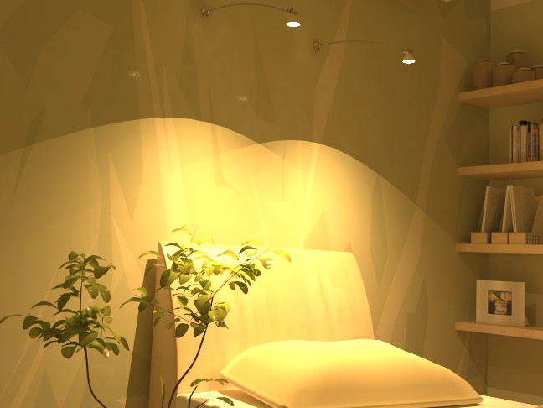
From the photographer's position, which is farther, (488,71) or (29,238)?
(488,71)

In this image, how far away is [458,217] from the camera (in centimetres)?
396

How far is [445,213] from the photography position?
12.7 feet

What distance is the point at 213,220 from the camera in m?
2.88

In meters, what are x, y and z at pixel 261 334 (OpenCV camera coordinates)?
(-0.04, 0.48, 2.78)

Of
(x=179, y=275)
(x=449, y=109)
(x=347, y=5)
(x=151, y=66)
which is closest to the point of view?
(x=179, y=275)

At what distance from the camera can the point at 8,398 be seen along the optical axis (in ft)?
7.59

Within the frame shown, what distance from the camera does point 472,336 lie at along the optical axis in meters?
4.00

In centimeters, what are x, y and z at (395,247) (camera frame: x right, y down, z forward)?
(59, 21, 361)

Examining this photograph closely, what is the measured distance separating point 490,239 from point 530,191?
317mm

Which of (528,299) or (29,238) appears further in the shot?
(528,299)

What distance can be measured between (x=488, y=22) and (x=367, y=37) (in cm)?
107

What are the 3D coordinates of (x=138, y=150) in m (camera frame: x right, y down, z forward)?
(-0.48, -0.19, 2.66)

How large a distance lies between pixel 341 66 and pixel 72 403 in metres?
1.87

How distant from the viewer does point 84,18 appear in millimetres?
2523

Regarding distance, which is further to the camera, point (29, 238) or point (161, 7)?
point (161, 7)

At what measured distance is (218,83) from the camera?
291 cm

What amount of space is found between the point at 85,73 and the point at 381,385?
143cm

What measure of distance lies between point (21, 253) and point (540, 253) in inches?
95.1

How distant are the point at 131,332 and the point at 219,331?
31 centimetres

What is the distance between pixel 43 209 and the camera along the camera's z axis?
241 cm

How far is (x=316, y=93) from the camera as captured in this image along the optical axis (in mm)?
3278

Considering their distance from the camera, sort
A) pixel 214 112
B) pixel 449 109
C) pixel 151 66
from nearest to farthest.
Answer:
pixel 151 66
pixel 214 112
pixel 449 109
